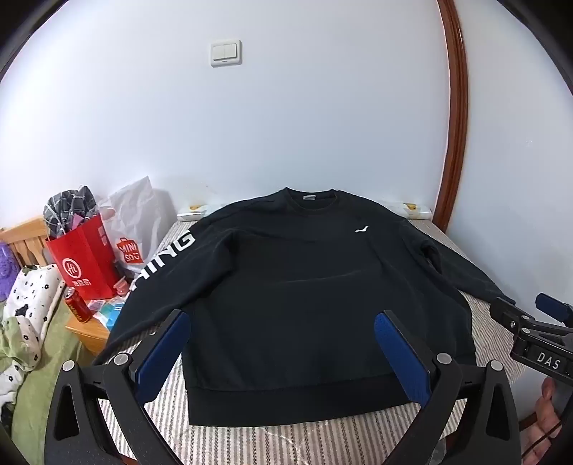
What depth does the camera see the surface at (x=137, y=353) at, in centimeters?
around 6.6 cm
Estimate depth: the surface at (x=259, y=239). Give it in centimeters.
around 53.7 cm
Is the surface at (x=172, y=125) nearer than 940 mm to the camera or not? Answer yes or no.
yes
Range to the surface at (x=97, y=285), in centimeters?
around 53.4 cm
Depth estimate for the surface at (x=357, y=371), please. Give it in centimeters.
around 26.4 cm
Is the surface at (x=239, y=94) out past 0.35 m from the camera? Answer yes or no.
yes
